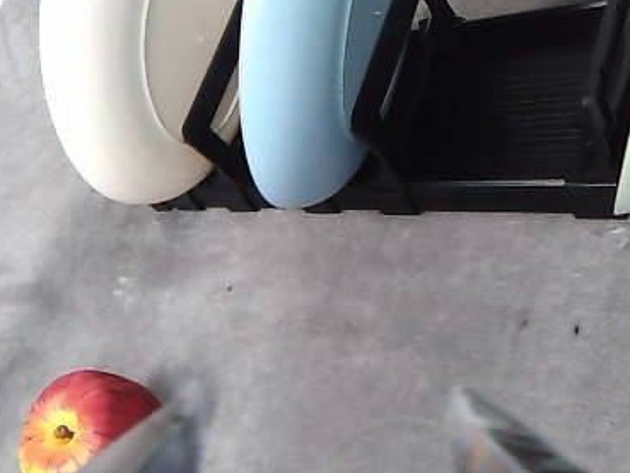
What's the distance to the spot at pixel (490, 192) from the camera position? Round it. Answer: Roughly 37 centimetres.
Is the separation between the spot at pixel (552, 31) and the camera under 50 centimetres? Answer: Yes.
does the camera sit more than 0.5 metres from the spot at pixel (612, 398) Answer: No.
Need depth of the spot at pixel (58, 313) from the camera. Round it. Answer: Roughly 56 centimetres.
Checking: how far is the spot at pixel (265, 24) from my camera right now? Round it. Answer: Roughly 28 centimetres.
